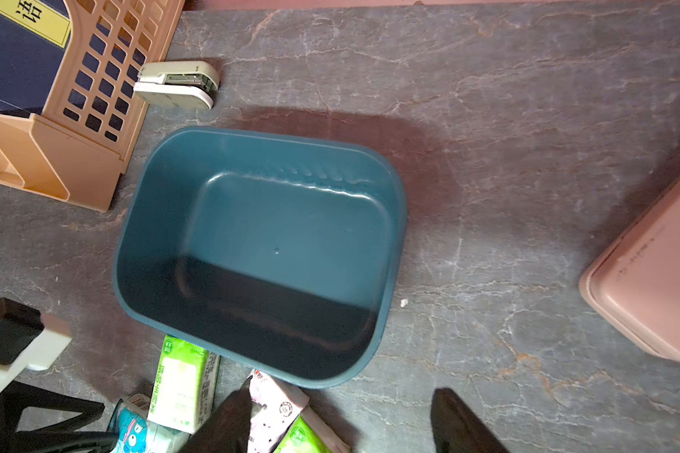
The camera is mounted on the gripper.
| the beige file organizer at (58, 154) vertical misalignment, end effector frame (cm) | 3.7 up |
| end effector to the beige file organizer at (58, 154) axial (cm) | 23.4 |
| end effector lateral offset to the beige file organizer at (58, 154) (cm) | 29.0 left |
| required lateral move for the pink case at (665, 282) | right |
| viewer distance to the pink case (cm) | 17.7 |
